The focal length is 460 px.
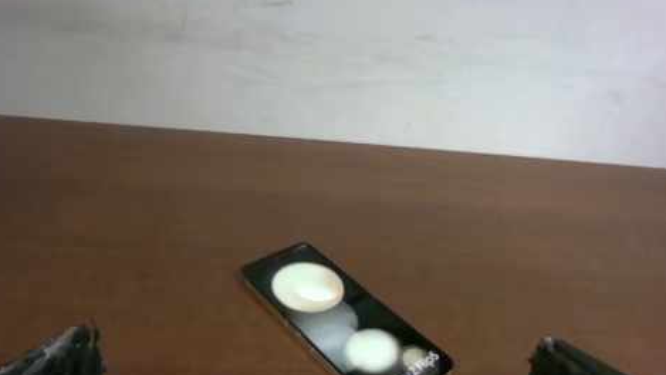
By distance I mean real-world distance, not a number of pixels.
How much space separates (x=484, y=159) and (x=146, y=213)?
1.417ft

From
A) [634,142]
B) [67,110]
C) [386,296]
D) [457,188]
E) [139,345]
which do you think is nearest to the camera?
[139,345]

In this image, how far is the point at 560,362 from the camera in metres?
0.089

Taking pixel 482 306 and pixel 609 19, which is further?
pixel 609 19

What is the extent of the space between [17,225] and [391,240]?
0.337 m

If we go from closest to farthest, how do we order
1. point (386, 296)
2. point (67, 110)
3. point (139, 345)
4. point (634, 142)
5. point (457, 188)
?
point (139, 345), point (386, 296), point (457, 188), point (67, 110), point (634, 142)

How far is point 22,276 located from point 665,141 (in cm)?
77.3

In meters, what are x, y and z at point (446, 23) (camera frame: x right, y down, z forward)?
(0.137, -0.198, 0.562)

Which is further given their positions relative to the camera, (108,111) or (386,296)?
(108,111)

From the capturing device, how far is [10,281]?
1.112ft

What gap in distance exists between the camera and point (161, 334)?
31.2cm

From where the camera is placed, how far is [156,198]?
0.462 metres

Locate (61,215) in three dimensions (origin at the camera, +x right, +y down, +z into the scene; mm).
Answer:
(-251, 26, 419)

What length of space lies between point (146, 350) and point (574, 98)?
58.3cm

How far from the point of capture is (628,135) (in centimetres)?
63.8

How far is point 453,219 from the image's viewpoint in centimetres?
48.5

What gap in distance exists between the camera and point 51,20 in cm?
54.6

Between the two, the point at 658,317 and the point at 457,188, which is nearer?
the point at 658,317

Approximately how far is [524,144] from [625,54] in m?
0.159

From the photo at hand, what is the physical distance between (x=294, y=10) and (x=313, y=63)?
6.5cm

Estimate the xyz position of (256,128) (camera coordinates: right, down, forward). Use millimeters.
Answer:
(-103, -79, 616)

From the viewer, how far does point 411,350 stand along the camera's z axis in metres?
0.316

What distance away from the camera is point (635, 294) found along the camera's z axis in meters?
0.405
